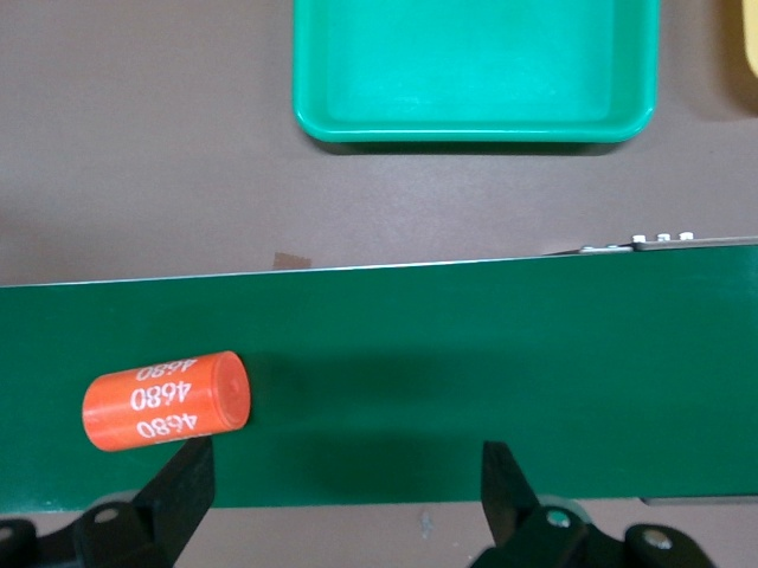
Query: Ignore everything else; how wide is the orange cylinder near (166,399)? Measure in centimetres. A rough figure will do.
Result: I'd put it at 4 cm.
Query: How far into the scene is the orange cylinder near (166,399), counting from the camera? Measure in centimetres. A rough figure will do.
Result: Depth: 25 cm.
